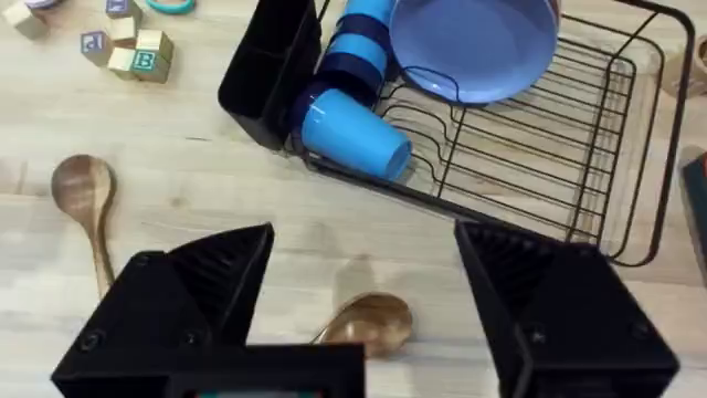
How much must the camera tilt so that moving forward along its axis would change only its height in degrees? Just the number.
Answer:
13
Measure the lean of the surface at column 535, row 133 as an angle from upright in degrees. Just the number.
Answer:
89
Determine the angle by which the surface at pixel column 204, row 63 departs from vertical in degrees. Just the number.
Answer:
90
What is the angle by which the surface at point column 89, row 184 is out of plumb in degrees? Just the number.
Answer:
76
